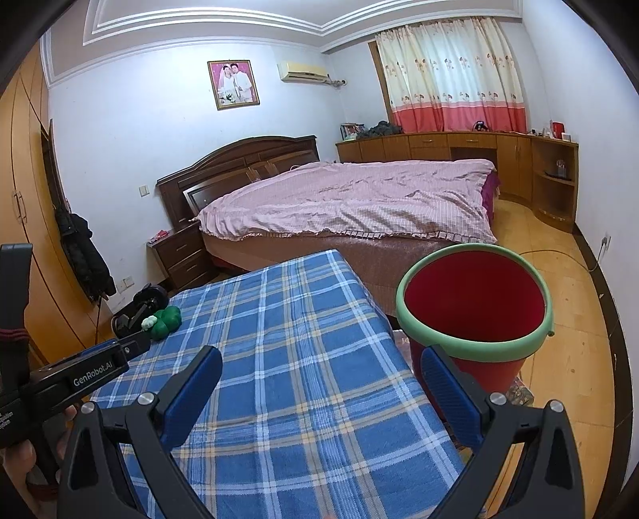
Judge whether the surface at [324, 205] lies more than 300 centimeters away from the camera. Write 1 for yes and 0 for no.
0
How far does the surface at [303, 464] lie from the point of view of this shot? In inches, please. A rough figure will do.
approx. 7 inches
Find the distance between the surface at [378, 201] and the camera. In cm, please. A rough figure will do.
approx. 105 centimeters
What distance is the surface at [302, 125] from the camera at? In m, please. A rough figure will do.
approx. 2.82 meters
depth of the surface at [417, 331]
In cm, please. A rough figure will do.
approx. 27 centimeters
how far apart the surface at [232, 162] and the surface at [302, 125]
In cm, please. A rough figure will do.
approx. 124 centimeters
